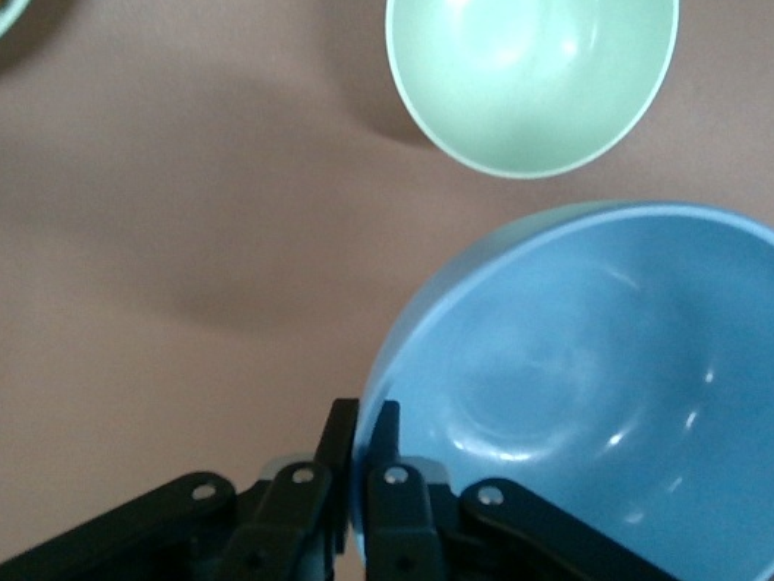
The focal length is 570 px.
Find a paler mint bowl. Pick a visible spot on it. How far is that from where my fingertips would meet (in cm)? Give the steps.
Where the fingertips would meet: pixel (364, 453), depth ≈ 16.4 cm
Paler mint bowl: pixel (534, 25), depth ≈ 29.5 cm
Forward = object depth - fingertip depth = 29.5 - 16.4 = 13.1 cm
Right of the fingertips ≈ 8.1 cm
Down from the fingertips ≈ -17.3 cm
Straight-line distance = √(forward² + right² + down²) = √(13.1² + 8.1² + (-17.3)²) = 23.2 cm
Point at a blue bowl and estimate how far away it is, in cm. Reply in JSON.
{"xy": [629, 379], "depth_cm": 19.4}
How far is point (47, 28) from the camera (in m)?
0.270
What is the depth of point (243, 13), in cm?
28.2
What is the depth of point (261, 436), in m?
0.357
